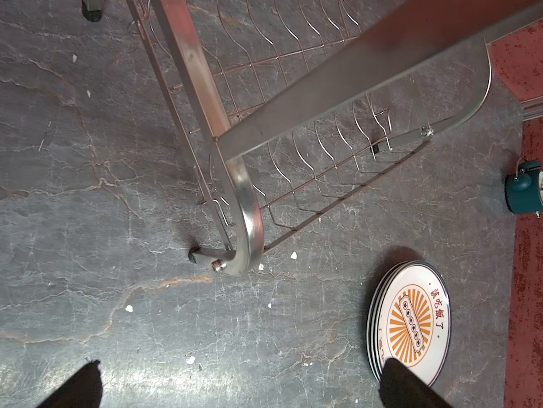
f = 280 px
(1) gripper has to go left to reach the dish rack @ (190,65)?
Solution: Yes
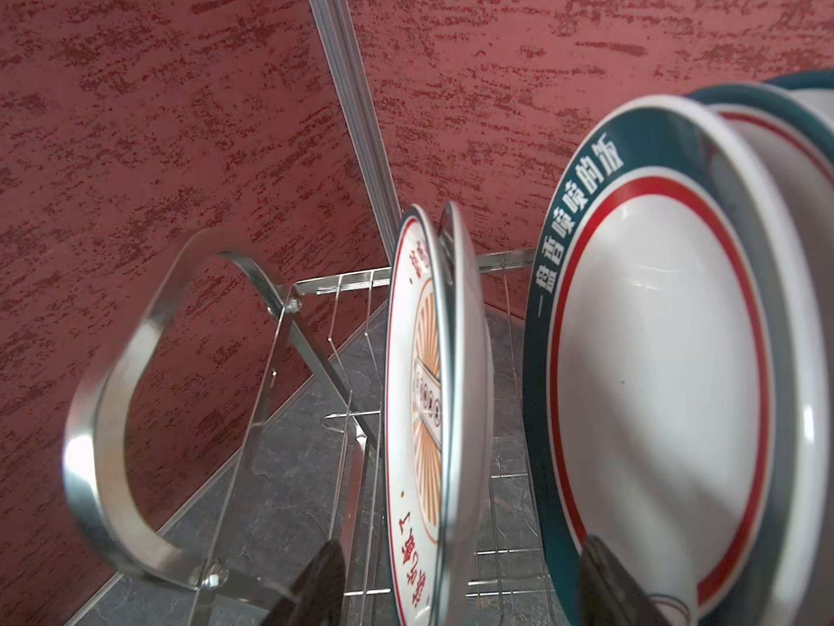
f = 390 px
(2) gripper has to go left to reach the dish rack @ (94,436)?
Solution: Yes
